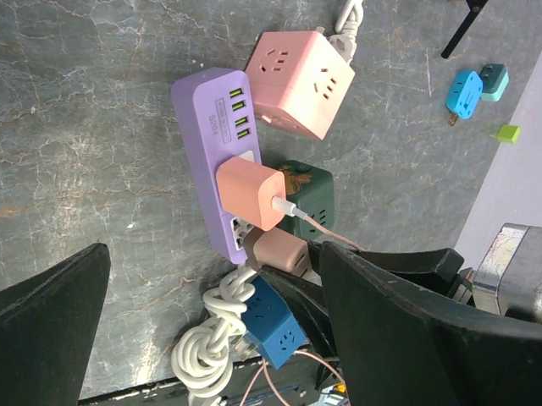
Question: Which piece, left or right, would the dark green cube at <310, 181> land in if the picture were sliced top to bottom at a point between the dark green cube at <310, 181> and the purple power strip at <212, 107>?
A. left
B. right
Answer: B

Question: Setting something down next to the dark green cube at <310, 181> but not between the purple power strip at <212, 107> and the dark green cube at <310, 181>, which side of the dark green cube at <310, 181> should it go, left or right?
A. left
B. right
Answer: B

